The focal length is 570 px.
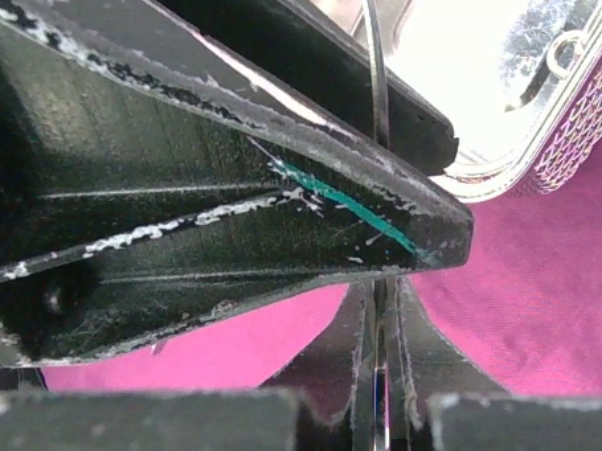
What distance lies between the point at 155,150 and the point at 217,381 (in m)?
0.312

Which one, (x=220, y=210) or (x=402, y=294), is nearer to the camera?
(x=220, y=210)

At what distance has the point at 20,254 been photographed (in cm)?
9.2

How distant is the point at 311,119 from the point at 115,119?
28mm

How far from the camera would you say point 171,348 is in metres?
0.415

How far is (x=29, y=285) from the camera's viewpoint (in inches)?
3.96

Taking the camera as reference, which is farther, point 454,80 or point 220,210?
point 454,80

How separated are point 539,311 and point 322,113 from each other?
0.621 ft

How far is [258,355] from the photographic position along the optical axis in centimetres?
35.8

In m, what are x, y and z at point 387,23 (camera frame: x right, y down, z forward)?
(0.048, -0.111, 0.309)

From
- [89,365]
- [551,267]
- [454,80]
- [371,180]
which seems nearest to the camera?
[371,180]

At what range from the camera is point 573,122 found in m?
0.194

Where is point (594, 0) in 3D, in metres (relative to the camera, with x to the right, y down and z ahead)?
(0.128, -0.098, 0.232)

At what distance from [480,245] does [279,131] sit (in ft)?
0.660

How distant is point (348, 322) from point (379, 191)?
1.08 inches

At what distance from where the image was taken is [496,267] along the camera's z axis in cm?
25.6

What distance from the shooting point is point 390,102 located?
116mm

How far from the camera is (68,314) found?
0.108m

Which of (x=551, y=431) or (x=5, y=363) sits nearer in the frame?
(x=551, y=431)

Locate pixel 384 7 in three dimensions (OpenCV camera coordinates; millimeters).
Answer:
(47, -121, 312)

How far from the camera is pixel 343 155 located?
0.292ft

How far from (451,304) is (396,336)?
0.181 metres

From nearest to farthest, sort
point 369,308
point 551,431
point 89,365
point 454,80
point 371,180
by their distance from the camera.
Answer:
point 551,431 → point 371,180 → point 369,308 → point 454,80 → point 89,365
